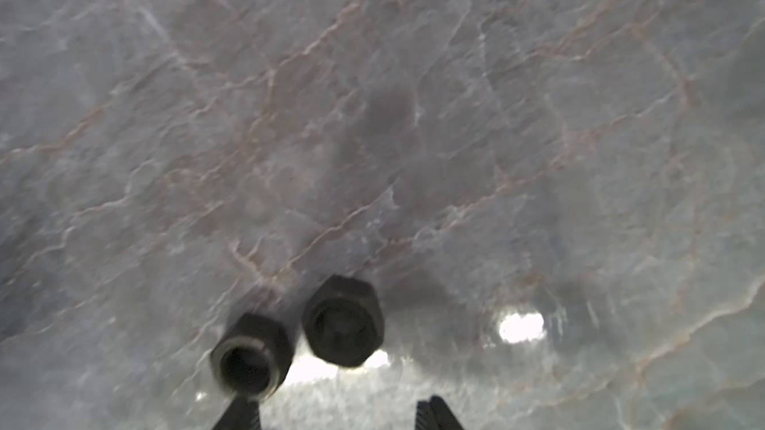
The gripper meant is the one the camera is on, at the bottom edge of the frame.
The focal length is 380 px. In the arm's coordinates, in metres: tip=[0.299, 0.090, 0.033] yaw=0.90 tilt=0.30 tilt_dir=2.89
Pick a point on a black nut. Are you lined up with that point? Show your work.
Black nut: pixel (344, 321)
Where the gripper would land: (342, 371)
Gap right in the picture ≈ 0.001 m
Gap up in the picture ≈ 0.018 m
Picture right, in the arm's axes = (cos(yaw), sin(yaw)) = (cos(0.90), sin(0.90)) = (0.622, 0.783)
Picture up, in the arm's axes = (-sin(yaw), cos(yaw)) = (-0.783, 0.622)
Move = gap right × picture right + gap up × picture up = 0.001 × (0.622, 0.783) + 0.018 × (-0.783, 0.622) = (-0.013, 0.012) m
New position = tip + move = (0.299, 0.090) + (-0.013, 0.012) = (0.286, 0.102) m
Distance to move = √((-0.013)² + 0.012²) = 0.018 m
Lined up (within 0.02 m)? 0.018 < 0.02, so yes
